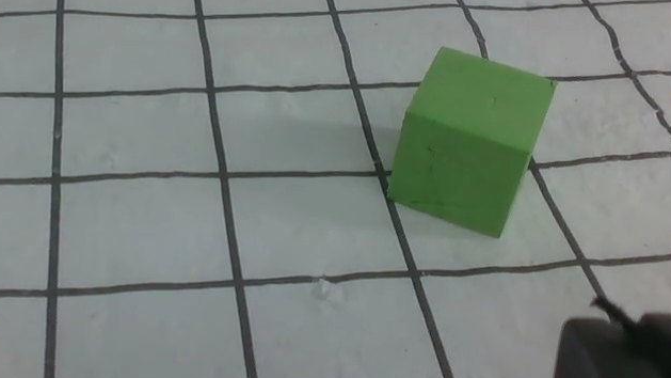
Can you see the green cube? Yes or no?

Yes.

